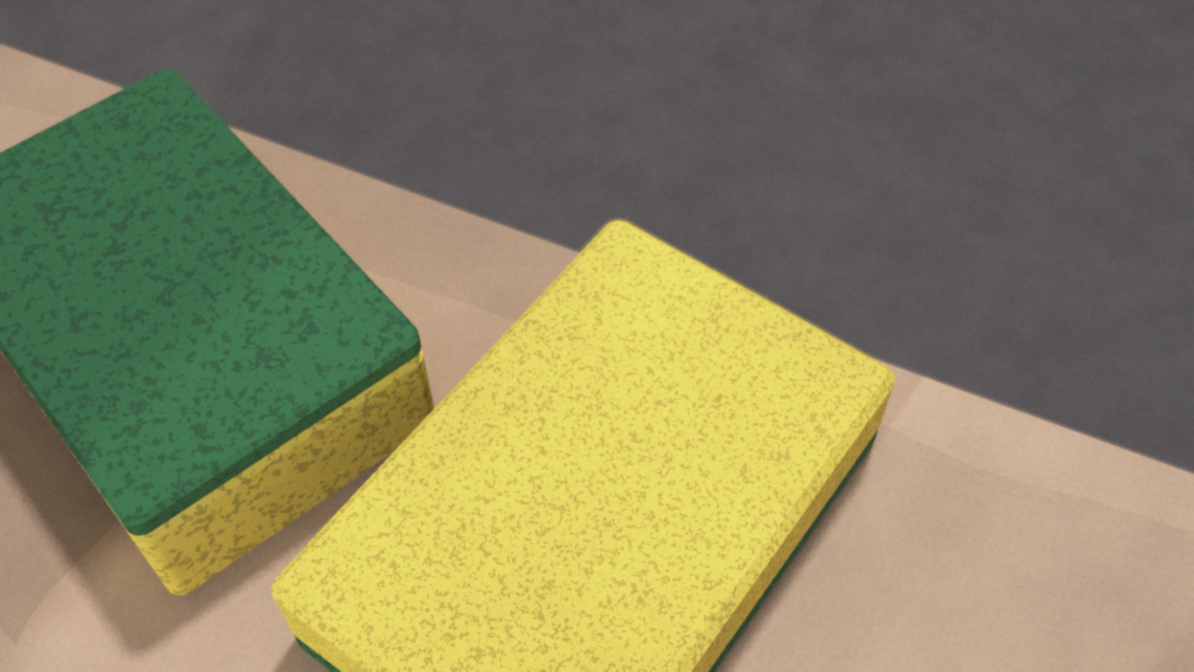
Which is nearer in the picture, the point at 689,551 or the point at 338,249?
the point at 689,551

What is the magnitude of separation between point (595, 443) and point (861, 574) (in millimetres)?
61

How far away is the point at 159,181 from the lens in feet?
0.890

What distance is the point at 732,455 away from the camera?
0.793 ft

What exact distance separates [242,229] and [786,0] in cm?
139.5

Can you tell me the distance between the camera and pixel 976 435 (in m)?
0.274

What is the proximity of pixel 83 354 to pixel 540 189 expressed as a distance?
116.2cm

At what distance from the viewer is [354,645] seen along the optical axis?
0.725 ft

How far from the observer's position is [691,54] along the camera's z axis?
151.5 cm

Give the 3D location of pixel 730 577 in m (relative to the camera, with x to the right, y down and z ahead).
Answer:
(0.024, 0.043, 0.228)

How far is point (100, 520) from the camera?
26.3 centimetres

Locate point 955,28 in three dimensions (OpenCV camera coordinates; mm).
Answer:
(430, -369, 1539)

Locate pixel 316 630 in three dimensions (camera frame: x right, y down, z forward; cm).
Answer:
(-4.9, 5.1, 22.4)

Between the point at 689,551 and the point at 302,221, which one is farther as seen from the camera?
the point at 302,221

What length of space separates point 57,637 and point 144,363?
5.7cm

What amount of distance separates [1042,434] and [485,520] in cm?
12.3

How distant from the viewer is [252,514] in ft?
0.817

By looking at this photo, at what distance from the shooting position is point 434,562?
0.229m

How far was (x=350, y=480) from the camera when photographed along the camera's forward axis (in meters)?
0.266

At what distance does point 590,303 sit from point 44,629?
12.5 centimetres
